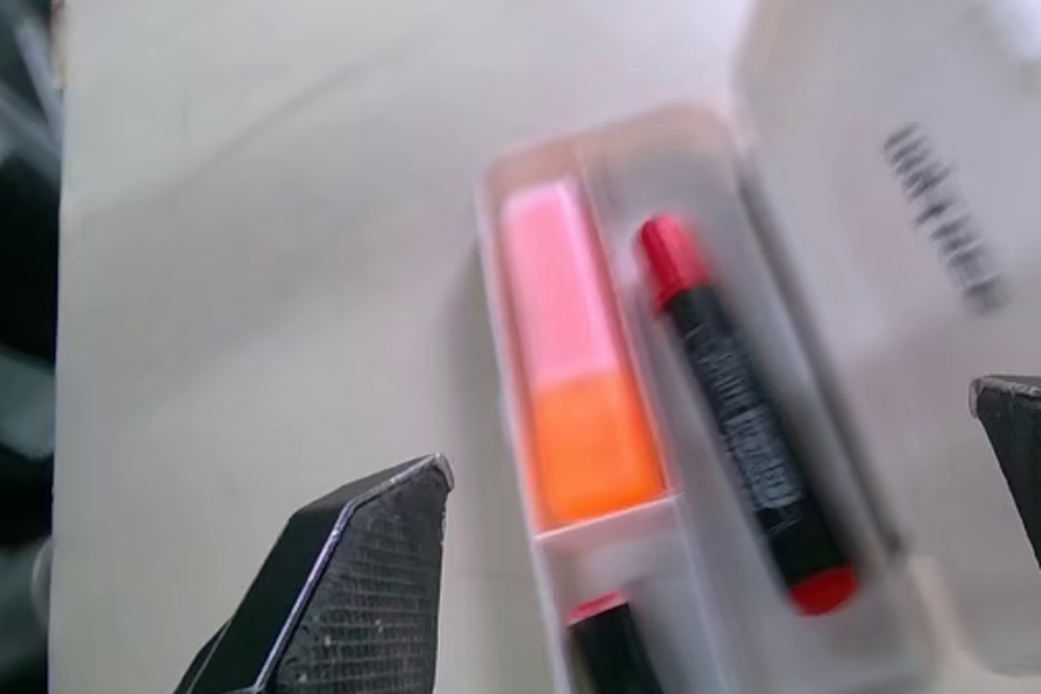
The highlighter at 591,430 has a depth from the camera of 8.2 inches.
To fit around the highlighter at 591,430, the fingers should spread 1.1 inches.
